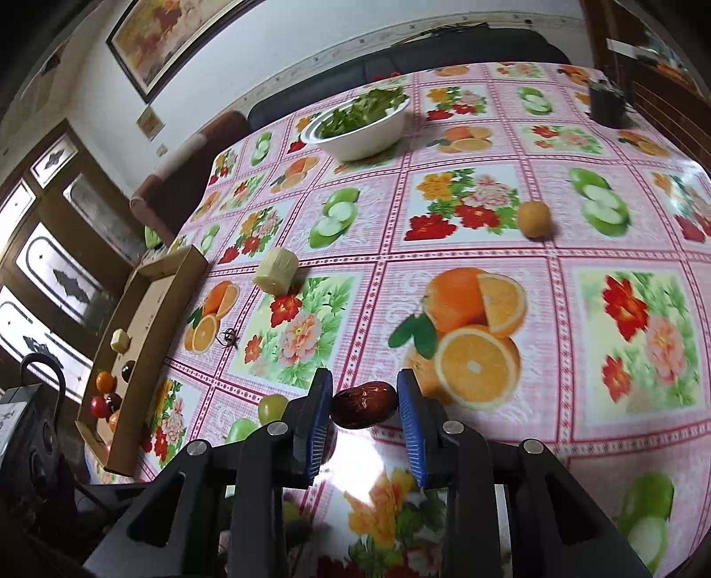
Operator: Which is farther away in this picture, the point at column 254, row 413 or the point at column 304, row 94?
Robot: the point at column 304, row 94
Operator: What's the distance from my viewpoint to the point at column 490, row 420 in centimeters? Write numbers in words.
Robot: eleven centimetres
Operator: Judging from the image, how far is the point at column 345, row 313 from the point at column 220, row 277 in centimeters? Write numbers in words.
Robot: nineteen centimetres
